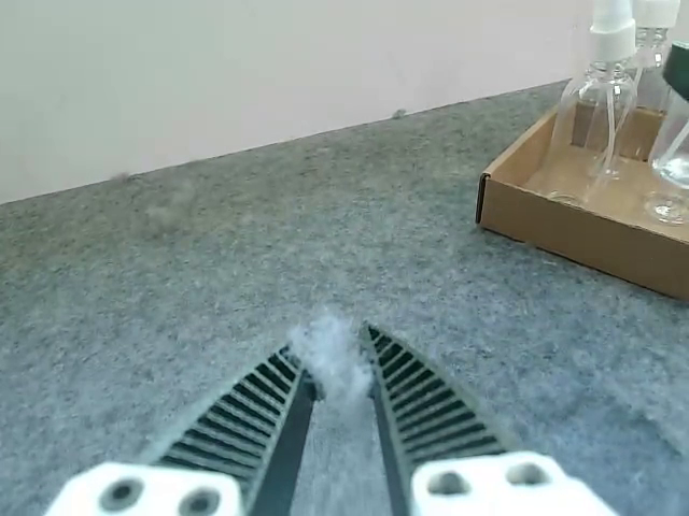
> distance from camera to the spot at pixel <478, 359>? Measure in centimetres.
25.0 cm or so.
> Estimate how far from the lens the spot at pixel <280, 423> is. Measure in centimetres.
The spot at pixel <280, 423> sits about 9.6 cm away.
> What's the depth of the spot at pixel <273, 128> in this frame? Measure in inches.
17.7 in, roughly.
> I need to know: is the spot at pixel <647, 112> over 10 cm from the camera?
Yes
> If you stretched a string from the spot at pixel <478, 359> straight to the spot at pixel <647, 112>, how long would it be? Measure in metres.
Approximately 0.235 m.
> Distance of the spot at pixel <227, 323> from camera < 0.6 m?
Yes
